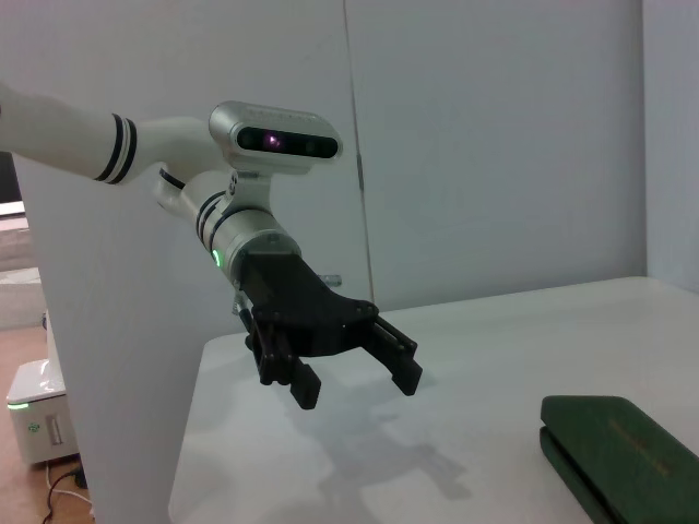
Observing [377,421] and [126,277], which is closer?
[377,421]

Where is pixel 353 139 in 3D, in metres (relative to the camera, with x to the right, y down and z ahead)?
(-0.004, -0.159, 0.841)

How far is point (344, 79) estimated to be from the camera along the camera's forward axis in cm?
82.2

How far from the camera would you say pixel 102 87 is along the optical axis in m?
0.766

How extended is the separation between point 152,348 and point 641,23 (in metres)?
0.762

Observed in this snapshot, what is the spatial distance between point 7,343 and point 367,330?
305.1 cm

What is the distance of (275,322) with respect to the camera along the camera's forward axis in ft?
1.398

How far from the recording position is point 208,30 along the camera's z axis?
77.8cm

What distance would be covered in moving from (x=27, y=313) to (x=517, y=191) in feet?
9.609

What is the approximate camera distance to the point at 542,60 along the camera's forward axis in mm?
862

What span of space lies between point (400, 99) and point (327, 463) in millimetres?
493

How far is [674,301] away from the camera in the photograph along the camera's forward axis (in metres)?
0.831

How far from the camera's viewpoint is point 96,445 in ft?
2.802

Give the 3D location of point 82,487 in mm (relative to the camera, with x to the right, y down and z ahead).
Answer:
(-772, 630, 1881)

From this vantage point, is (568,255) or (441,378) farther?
(568,255)

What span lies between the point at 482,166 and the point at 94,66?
1.613 ft

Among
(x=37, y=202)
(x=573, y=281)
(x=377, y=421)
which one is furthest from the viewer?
(x=573, y=281)

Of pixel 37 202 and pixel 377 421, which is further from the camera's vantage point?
pixel 37 202

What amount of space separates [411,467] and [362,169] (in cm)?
44.9

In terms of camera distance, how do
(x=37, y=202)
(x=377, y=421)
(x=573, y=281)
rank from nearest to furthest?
(x=377, y=421), (x=37, y=202), (x=573, y=281)

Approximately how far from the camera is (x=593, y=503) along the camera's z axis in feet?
1.391

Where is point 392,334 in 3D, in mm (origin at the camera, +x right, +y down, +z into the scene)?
(25, 49, 459)

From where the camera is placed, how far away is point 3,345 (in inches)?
118.49
